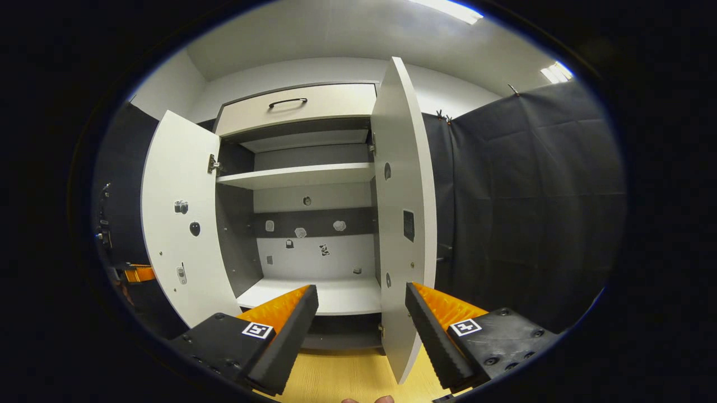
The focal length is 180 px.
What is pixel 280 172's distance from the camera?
0.868ft

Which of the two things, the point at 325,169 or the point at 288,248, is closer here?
the point at 325,169

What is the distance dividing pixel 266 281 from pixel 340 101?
50.5 centimetres

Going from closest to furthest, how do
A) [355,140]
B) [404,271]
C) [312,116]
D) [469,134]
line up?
[404,271], [312,116], [355,140], [469,134]

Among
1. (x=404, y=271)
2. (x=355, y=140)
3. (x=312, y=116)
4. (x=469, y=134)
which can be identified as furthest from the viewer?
(x=469, y=134)

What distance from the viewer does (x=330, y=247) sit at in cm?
45.7

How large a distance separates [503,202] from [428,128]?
1.481 feet

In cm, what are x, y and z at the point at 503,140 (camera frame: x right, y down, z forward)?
(50.4, -26.1, 43.7)

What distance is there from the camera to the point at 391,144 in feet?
0.57

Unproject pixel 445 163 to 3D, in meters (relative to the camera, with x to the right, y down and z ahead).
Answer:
(0.353, -0.199, 0.661)

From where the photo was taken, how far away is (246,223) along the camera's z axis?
0.38 metres

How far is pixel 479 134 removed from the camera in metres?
0.54

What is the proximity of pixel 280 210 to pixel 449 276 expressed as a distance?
702 millimetres

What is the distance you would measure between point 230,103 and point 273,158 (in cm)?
21.3

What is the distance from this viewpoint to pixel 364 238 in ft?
1.56

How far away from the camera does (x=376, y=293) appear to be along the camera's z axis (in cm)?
36.2

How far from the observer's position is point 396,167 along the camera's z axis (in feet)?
0.55

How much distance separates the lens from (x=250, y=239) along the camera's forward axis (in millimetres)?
390

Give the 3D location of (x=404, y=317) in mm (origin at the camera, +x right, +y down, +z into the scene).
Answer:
(49, 137, 156)

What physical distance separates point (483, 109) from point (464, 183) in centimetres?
37.0

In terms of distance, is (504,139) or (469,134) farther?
(469,134)

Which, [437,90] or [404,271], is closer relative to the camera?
[404,271]

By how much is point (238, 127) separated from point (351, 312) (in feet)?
1.43
